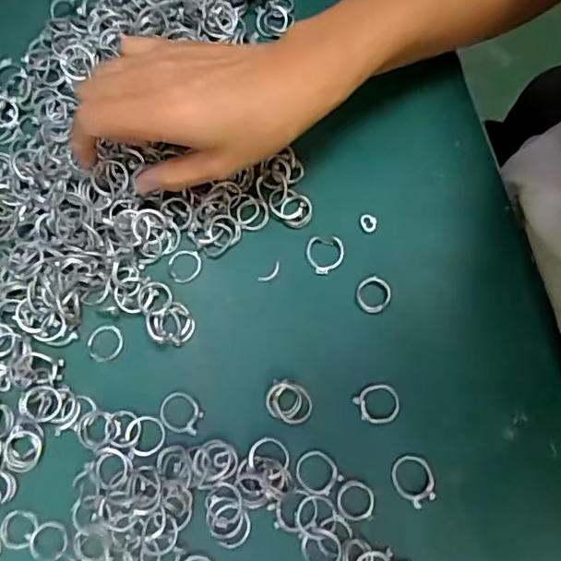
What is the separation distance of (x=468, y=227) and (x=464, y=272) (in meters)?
0.030

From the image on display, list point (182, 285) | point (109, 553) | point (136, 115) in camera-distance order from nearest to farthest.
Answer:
point (136, 115)
point (109, 553)
point (182, 285)

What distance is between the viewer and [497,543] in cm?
30.3

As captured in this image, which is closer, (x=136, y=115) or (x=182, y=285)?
(x=136, y=115)

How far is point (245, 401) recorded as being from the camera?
0.330 metres

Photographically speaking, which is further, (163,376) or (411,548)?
(163,376)

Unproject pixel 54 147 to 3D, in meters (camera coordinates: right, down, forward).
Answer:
(-0.137, -0.081, 0.353)

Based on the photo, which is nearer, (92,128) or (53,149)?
(92,128)

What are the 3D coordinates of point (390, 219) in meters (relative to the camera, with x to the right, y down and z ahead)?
(0.067, -0.037, 0.355)

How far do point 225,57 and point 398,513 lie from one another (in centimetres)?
25.1

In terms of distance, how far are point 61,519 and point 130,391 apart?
75 mm

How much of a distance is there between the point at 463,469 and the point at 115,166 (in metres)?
0.262

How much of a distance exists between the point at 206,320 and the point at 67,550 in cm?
14.1

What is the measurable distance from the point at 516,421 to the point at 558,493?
41mm

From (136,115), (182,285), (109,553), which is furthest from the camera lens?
(182,285)

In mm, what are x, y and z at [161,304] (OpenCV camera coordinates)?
(-70, 14, 343)

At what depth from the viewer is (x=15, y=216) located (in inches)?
14.04

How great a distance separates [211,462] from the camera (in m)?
0.317

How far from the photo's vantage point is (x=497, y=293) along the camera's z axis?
337 millimetres

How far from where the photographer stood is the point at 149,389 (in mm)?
332

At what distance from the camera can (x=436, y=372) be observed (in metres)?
0.330

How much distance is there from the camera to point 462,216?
0.355 m

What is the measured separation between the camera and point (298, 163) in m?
0.363
